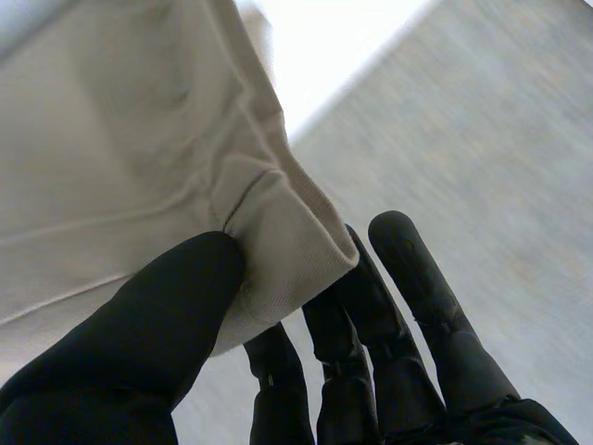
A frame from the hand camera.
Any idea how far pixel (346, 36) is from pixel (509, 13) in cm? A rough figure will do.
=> approximately 26 centimetres
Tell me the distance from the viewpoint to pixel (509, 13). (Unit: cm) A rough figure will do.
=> approximately 56 centimetres
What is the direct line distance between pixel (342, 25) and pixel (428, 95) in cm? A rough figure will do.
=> approximately 18 centimetres
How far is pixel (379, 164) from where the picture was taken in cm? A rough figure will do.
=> approximately 61 centimetres
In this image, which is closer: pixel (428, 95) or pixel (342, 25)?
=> pixel (342, 25)
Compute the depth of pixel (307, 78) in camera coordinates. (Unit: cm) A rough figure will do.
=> approximately 55 centimetres
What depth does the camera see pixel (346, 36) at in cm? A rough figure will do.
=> approximately 53 centimetres
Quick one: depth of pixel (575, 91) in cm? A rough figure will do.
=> approximately 54 centimetres
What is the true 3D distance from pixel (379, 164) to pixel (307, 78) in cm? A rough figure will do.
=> approximately 18 centimetres
